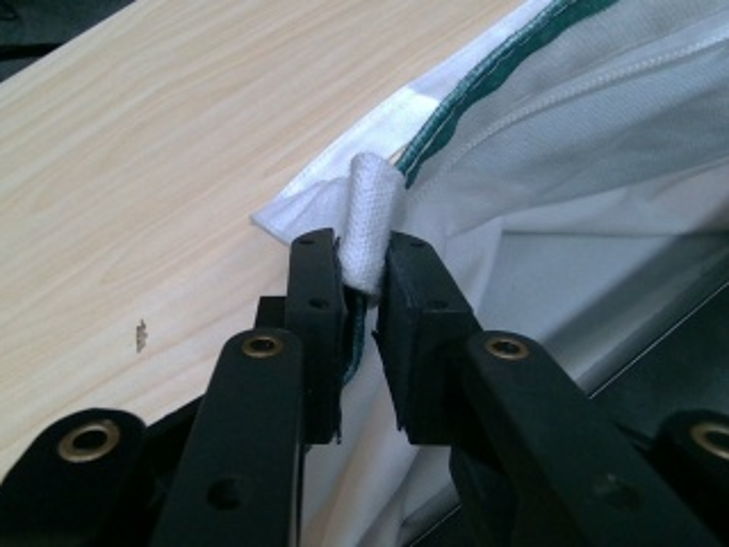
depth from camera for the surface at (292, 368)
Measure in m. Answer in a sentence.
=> The distance between the lens and the surface at (292, 368) is 0.071m.
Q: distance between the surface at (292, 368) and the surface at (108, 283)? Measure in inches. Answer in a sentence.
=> The surface at (292, 368) and the surface at (108, 283) are 8.4in apart.
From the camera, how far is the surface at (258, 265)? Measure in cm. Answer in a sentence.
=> The distance between the lens and the surface at (258, 265) is 23.7cm.
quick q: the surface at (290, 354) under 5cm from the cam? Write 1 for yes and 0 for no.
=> 0
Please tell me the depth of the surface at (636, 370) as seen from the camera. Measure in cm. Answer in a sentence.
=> Relative to the camera, the surface at (636, 370) sits at a depth of 14.6cm.
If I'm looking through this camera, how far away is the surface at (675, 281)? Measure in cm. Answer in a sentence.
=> The surface at (675, 281) lies at roughly 20.9cm from the camera.
